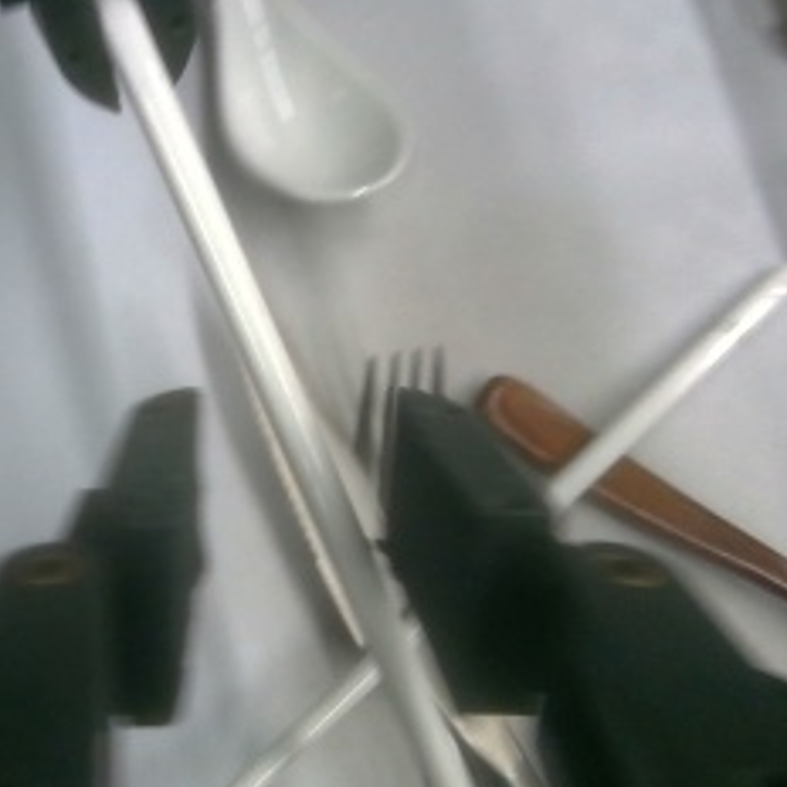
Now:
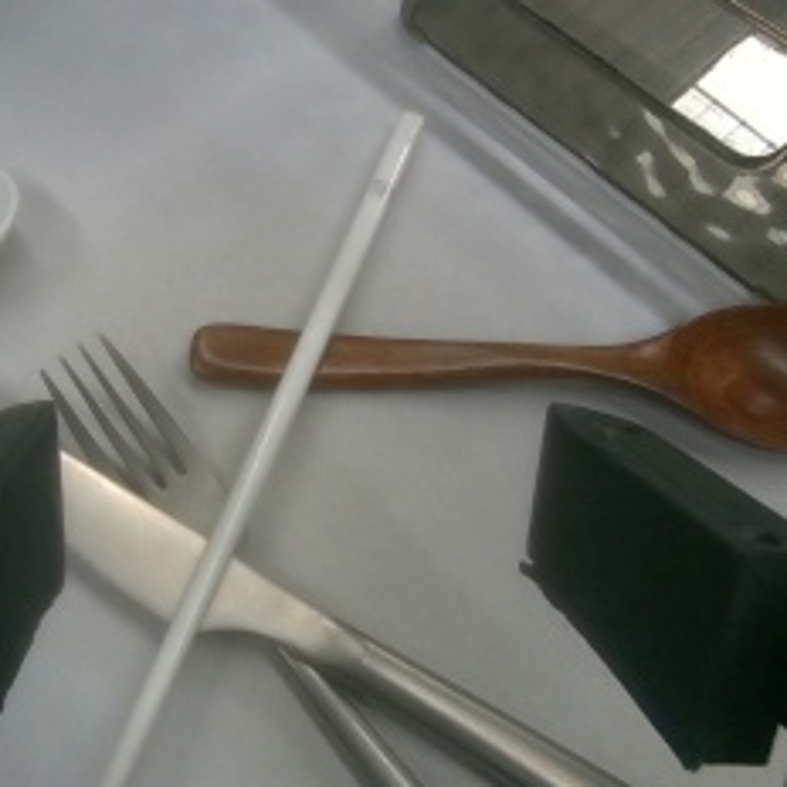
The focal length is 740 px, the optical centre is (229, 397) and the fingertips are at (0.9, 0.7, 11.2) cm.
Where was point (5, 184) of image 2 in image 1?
[397, 133]
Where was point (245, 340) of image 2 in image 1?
[537, 413]
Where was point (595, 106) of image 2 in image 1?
out of view
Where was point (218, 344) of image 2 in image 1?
[510, 402]
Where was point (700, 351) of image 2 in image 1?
out of view
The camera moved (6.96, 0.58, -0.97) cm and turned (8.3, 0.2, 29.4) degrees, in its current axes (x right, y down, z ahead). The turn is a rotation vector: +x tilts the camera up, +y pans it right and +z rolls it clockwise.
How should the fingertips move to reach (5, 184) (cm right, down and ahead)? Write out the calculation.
Same point in image 1: (397, 133)
Lens distortion: small
Without the rotation = (397, 133) rotated by (-8.3, -0.2, -29.4) degrees = (269, 200)
Parallax in x = 269 − 5 = 264 px
Pixels from centre = 269 − 229 = 40 px
Depth = (focal length × move right − pixels from centre × move ahead) ÷ parallax = (740 × 6.96 − 40 × (-0.97)) ÷ 264 = (5150.4 − (-38.8)) ÷ 264 = 5189.2 ÷ 264 = 19.7 cm
Right of the camera = (x − centre x) × depth ÷ focal length = (5 − 229) × 19.7 ÷ 740 = -6.0 cm
Down from the camera = (y − centre y) × depth ÷ focal length = (184 − 397) × 19.7 ÷ 740 = -5.7 cm
From the fingertips = (right, down, depth) − fingertips = (-6.0, -5.7, 19.7) − (0.9, 0.7, 11.2) = (-6.9, -6.4, 8.5) cm
Between the fingers? no
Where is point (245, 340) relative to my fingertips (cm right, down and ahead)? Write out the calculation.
Same point in image 1: (537, 413)
Lens distortion: small
Without the rotation = (537, 413) rotated by (-8.3, -0.2, -29.4) degrees = (529, 363)
Parallax in x = 529 − 245 = 284 px
Pixels from centre = 529 − 229 = 300 px
Depth = (focal length × move right − pixels from centre × move ahead) ÷ parallax = (740 × 6.96 − 300 × (-0.97)) ÷ 284 = (5150.4 − (-291)) ÷ 284 = 5441.4 ÷ 284 = 19.2 cm
Right of the camera = (x − centre x) × depth ÷ focal length = (245 − 229) × 19.2 ÷ 740 = 0.4 cm
Down from the camera = (y − centre y) × depth ÷ focal length = (340 − 397) × 19.2 ÷ 740 = -1.5 cm
From the fingertips = (right, down, depth) − fingertips = (0.4, -1.5, 19.2) − (0.9, 0.7, 11.2) = (-0.5, -2.2, 8.0) cm
Between the fingers? no
